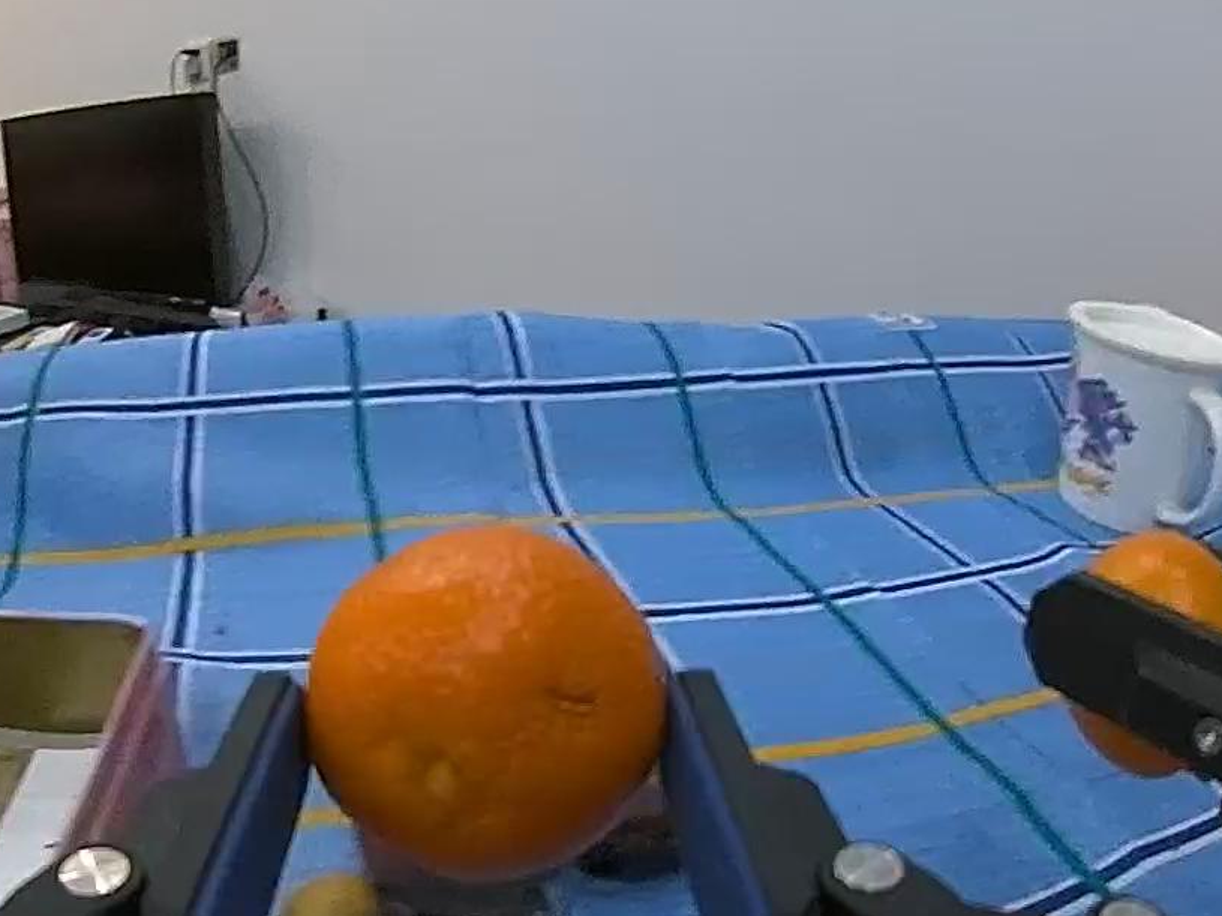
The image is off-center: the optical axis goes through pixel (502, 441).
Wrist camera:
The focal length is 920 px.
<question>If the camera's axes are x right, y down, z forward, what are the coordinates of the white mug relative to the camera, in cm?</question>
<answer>(31.7, -1.6, 34.9)</answer>
